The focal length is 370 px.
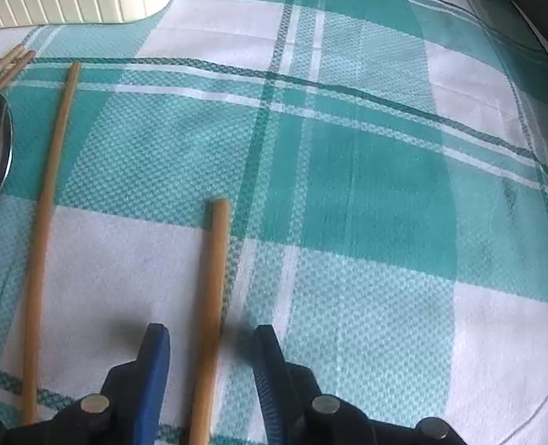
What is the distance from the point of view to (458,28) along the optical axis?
0.254 meters

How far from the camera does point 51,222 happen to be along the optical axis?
0.136 meters

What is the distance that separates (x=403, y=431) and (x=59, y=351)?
0.119 m

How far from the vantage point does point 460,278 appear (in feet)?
0.496

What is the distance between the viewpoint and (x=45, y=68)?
0.578 ft

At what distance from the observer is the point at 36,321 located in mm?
116

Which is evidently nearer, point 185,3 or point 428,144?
point 428,144

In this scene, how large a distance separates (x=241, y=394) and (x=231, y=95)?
14.0 centimetres

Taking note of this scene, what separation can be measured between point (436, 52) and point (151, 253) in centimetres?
23.4

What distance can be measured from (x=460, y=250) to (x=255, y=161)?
0.105 m

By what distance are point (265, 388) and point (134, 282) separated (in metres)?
0.068

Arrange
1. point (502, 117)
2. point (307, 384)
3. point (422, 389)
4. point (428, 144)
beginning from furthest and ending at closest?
point (502, 117) > point (428, 144) > point (422, 389) > point (307, 384)

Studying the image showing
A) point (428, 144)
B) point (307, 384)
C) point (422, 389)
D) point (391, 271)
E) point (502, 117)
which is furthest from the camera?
point (502, 117)

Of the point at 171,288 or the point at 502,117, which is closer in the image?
the point at 171,288

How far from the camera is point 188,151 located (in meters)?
0.161

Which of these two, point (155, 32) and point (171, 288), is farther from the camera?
point (155, 32)

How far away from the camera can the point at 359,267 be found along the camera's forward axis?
14.7 cm

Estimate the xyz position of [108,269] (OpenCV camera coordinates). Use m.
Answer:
(-0.064, 0.018, 0.131)

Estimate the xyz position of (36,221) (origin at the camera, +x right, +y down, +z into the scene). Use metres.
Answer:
(-0.101, -0.001, 0.133)

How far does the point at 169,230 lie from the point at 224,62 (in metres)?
0.105

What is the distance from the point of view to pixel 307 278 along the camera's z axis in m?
0.142

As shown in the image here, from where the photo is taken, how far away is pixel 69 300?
12.3cm

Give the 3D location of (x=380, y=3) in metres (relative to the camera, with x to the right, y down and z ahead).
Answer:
(0.092, -0.173, 0.248)
